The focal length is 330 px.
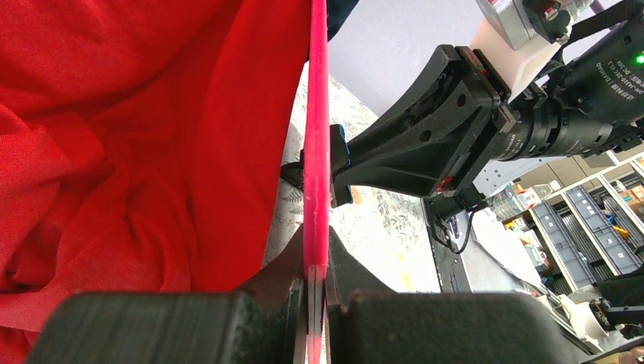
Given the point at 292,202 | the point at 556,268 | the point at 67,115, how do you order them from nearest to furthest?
the point at 67,115 → the point at 292,202 → the point at 556,268

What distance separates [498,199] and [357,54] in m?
0.74

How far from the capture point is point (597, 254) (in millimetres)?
3543

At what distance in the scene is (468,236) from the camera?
2.889ft

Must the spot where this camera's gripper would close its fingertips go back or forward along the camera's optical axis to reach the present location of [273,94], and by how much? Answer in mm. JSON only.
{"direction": "forward", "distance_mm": 80}

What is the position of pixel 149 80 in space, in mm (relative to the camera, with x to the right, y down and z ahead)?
(-132, -79, 246)

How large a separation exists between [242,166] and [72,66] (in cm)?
11.8

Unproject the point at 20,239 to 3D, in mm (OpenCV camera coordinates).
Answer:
(-135, 24, 144)

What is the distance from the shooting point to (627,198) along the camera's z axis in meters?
3.53

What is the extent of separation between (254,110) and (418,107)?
0.12 meters

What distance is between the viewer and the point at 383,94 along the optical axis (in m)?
0.93

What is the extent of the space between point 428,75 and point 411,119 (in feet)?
0.11

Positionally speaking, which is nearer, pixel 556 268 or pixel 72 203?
pixel 72 203

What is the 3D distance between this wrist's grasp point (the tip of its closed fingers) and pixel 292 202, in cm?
30.9

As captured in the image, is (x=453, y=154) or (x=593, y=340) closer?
(x=453, y=154)

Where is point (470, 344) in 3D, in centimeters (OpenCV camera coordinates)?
(1.4, 1.5, 3.0)

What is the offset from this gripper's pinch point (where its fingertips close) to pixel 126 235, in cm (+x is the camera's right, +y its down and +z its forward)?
(-10.3, 0.8, 2.5)

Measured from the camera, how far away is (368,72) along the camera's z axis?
880 millimetres

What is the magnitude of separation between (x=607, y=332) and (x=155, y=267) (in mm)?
1421

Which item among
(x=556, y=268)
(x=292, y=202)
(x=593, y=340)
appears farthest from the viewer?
(x=556, y=268)

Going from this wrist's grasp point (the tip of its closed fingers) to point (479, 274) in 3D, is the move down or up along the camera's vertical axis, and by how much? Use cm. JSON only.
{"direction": "down", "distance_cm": 19.9}

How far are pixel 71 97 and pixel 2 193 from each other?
0.09 metres

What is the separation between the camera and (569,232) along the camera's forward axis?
12.249ft

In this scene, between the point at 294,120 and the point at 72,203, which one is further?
the point at 294,120

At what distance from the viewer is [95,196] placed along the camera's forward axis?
0.18 meters

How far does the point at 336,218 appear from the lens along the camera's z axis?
1.669ft

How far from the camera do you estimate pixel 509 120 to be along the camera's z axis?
0.636 feet
